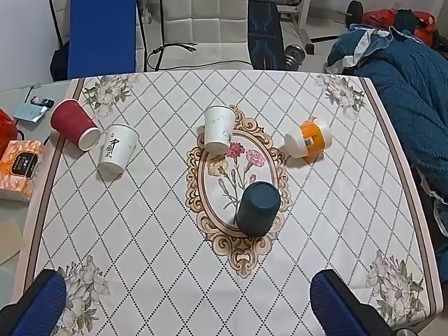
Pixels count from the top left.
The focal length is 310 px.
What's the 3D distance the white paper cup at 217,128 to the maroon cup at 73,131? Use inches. Around 12 in
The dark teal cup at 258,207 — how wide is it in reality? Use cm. Around 7 cm
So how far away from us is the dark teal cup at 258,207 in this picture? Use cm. Around 49 cm
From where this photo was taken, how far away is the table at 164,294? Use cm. Around 52 cm
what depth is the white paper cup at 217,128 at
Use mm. Around 630 mm
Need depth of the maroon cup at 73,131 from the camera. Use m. Around 0.65 m
